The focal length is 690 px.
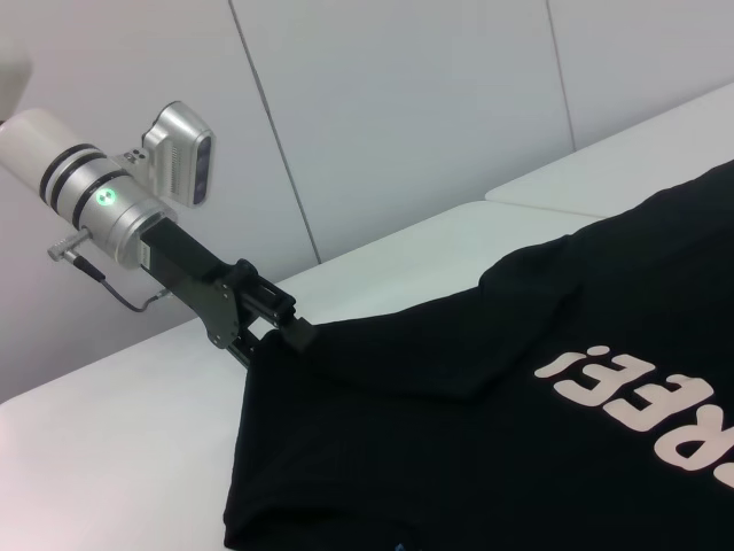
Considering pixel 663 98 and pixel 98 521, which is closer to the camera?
pixel 98 521

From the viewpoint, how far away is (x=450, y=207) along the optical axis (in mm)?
954

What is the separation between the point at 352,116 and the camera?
34.61 inches

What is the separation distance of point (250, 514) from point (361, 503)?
64 millimetres

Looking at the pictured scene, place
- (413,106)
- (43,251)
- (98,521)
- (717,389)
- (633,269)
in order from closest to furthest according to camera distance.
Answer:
(717,389)
(98,521)
(633,269)
(43,251)
(413,106)

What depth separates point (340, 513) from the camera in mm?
375

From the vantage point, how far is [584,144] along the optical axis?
100.1 centimetres

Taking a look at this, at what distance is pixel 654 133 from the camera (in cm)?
92.3

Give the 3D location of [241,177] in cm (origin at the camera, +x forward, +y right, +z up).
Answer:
(85.0, -16.2, 12.3)

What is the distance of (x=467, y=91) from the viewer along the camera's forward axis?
0.923 m

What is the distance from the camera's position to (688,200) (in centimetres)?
65.6

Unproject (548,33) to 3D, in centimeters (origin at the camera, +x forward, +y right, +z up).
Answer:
(94.2, 23.5, 32.8)

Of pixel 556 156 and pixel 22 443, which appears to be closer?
pixel 22 443

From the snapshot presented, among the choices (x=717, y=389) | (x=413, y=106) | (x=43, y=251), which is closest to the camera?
(x=717, y=389)

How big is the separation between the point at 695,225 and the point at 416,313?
0.827ft

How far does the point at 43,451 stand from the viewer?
578 mm

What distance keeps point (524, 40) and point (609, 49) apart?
0.445ft

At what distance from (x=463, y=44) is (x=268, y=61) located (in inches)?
10.13

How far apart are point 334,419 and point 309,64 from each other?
51.9 centimetres

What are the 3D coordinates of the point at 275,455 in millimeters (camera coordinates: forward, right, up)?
(446, -63, -113)

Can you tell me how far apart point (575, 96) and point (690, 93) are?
0.653ft

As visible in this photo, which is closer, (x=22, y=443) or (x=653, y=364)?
(x=653, y=364)

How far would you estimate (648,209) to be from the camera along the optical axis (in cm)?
66.3
